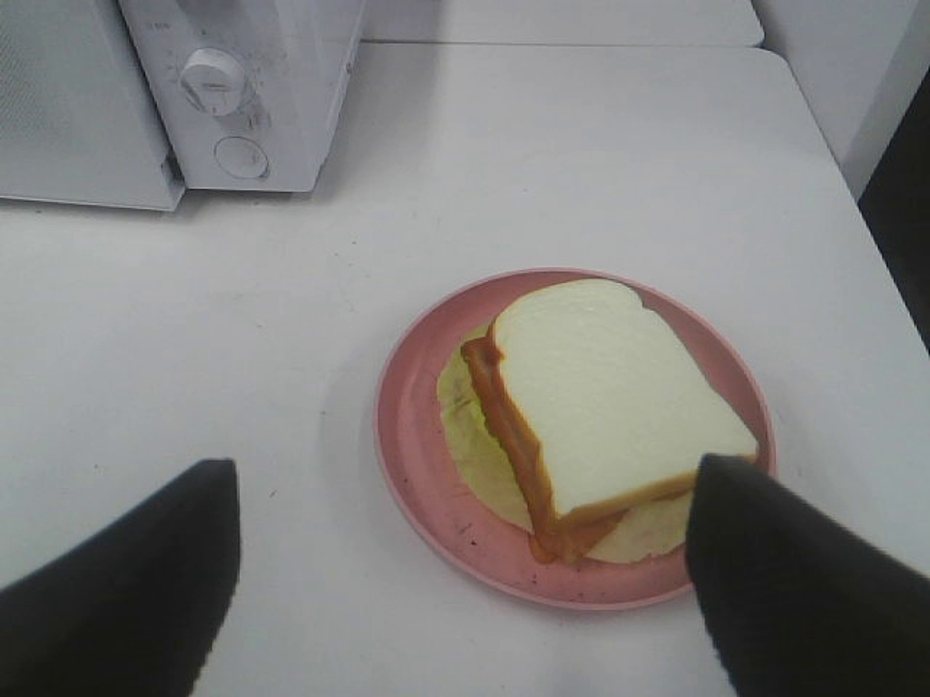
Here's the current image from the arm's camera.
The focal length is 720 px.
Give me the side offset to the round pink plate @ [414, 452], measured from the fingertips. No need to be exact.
Left by 22 mm.
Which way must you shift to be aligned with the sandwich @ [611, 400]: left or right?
Right.
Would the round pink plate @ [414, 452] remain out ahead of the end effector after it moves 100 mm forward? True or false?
True.
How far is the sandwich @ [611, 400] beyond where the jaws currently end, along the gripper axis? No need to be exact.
Roughly 223 mm.
